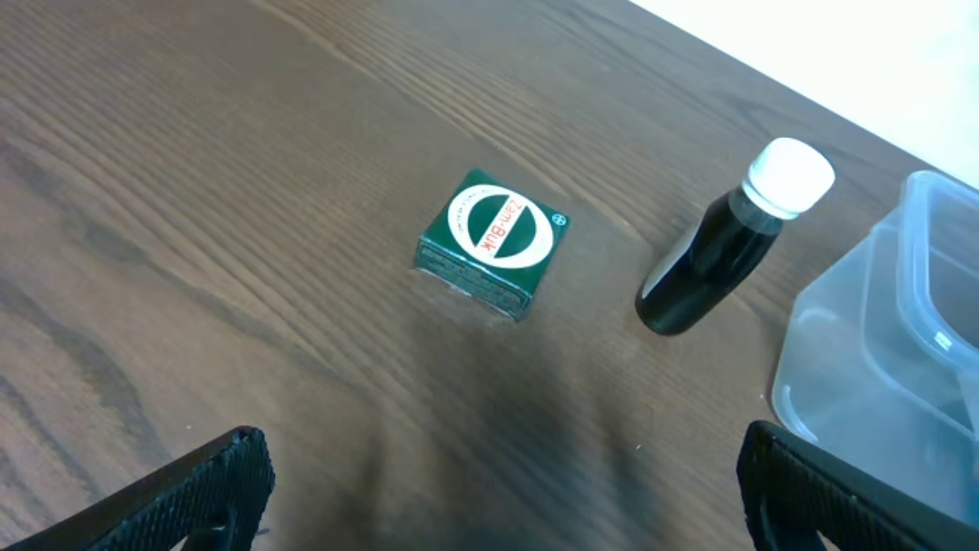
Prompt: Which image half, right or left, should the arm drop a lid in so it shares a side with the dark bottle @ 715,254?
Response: right

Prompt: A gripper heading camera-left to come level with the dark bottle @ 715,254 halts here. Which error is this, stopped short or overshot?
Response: overshot

